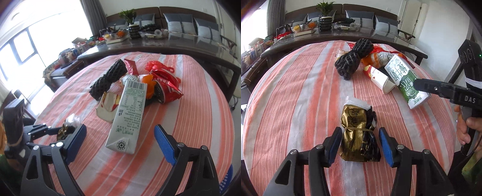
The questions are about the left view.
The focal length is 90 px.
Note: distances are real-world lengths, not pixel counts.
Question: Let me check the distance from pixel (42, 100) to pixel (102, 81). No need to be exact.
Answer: 2603 mm

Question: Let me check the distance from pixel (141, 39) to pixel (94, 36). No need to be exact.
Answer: 1516 mm

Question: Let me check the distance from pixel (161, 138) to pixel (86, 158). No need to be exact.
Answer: 143 mm

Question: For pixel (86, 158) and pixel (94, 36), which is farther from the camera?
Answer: Pixel (94, 36)

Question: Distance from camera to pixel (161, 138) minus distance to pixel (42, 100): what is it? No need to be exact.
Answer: -1776 mm

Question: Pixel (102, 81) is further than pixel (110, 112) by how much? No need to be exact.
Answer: 34 mm

